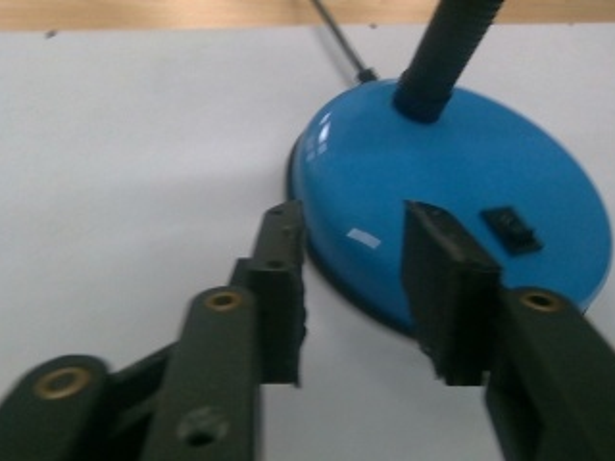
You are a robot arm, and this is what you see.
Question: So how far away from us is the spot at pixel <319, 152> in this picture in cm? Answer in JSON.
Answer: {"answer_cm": 16.8}

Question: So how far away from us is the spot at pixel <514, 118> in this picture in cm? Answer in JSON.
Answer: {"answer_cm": 20.5}

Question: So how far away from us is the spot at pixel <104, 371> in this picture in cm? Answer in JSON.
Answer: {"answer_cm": 6.1}

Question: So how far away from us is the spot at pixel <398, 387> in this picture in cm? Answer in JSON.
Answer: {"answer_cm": 13.8}

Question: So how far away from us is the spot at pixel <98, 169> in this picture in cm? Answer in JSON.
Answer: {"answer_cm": 17.4}

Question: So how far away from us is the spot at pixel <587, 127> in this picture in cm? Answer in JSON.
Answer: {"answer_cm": 26.7}

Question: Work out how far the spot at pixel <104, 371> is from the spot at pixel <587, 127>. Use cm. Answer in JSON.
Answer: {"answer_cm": 30.8}

